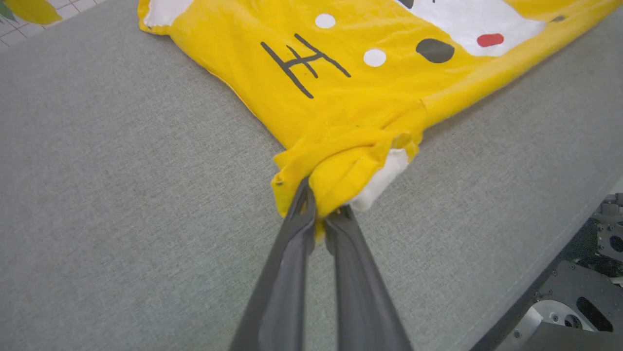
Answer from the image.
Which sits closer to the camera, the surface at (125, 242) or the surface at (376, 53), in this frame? surface at (125, 242)
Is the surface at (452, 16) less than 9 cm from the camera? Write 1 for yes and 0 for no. 0
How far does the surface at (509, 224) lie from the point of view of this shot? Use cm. 15.7
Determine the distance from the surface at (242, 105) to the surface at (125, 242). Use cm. 12.5
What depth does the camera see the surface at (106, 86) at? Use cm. 19.9
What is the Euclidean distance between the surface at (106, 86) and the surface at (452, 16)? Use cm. 31.1
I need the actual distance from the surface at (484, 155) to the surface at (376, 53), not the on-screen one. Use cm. 11.3
